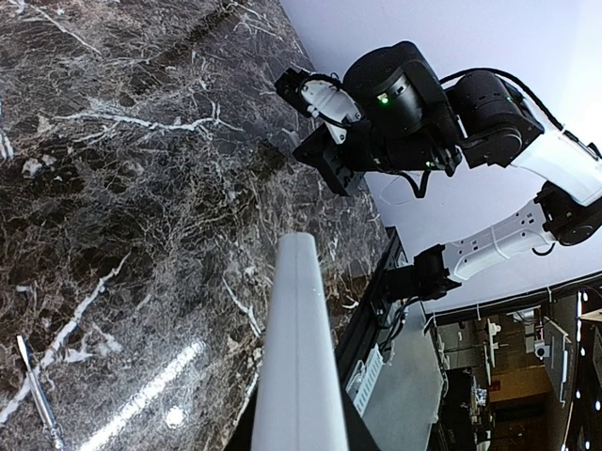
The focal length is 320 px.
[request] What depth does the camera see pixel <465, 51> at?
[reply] about 557 mm
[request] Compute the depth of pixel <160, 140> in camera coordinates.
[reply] about 272 mm
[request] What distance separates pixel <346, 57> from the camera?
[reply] about 680 mm
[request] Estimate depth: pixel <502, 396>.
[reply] about 3547 mm
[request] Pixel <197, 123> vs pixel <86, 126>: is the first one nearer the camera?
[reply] no
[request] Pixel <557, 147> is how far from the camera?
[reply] about 241 mm
